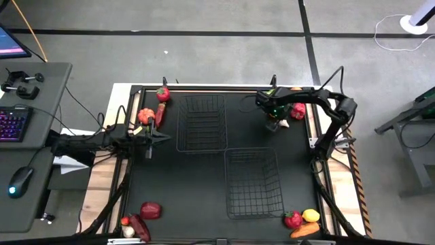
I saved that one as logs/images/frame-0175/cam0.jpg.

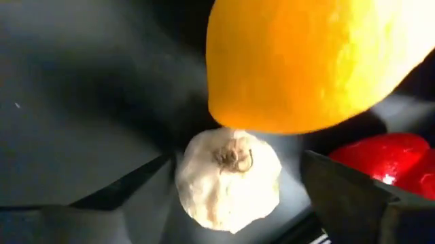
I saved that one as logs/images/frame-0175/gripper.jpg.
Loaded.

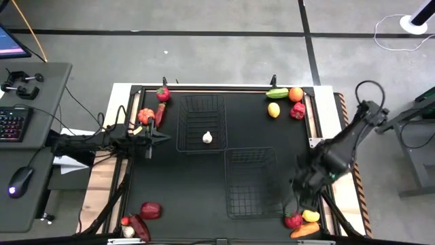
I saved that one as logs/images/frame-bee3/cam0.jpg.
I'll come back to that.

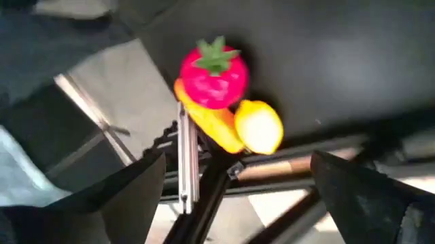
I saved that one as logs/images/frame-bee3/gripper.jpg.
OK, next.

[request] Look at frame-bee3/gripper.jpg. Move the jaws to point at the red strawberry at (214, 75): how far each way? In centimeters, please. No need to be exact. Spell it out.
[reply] left: two centimetres, up: two centimetres
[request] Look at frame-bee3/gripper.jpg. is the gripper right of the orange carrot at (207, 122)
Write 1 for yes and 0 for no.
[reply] 1
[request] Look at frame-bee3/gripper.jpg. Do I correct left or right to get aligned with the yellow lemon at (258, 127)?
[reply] right
